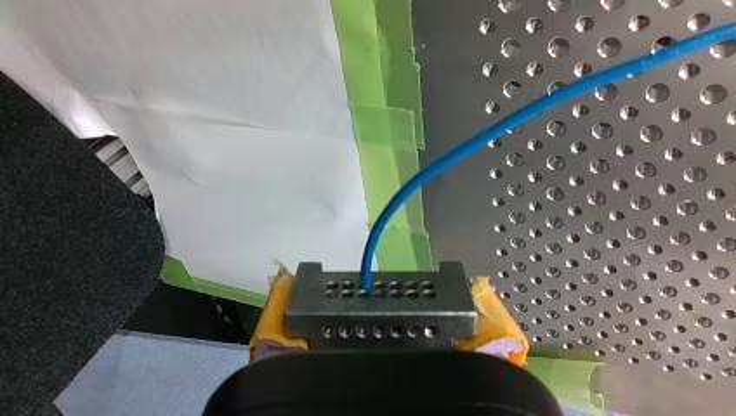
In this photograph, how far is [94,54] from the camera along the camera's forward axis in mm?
396

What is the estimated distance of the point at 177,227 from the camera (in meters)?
0.50

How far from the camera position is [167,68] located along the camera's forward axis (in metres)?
0.36

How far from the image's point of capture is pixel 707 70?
206mm

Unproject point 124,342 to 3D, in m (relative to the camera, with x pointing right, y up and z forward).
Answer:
(-0.251, -0.122, 0.535)

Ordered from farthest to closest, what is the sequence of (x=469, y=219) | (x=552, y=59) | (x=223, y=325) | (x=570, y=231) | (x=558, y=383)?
(x=223, y=325), (x=558, y=383), (x=469, y=219), (x=570, y=231), (x=552, y=59)

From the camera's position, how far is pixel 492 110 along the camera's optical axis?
260mm

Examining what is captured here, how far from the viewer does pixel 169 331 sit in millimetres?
846

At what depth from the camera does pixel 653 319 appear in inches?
12.04

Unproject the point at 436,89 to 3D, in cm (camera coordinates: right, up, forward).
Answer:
(3.3, 6.7, 26.3)

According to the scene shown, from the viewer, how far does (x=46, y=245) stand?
0.44 meters

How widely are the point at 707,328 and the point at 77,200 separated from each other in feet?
1.59

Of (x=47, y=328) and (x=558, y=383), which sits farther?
(x=47, y=328)

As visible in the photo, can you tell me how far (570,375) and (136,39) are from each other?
0.38 metres

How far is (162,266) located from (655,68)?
45.0cm

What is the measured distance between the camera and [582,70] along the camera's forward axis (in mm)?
228

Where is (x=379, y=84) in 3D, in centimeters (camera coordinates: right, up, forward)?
(0.5, 7.3, 27.6)

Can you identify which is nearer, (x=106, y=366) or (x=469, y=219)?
(x=469, y=219)

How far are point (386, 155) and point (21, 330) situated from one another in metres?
0.34

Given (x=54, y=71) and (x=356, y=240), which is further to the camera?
(x=54, y=71)

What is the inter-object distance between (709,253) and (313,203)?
0.24 metres

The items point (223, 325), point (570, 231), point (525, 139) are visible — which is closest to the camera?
point (525, 139)

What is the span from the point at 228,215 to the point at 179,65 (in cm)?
13.4
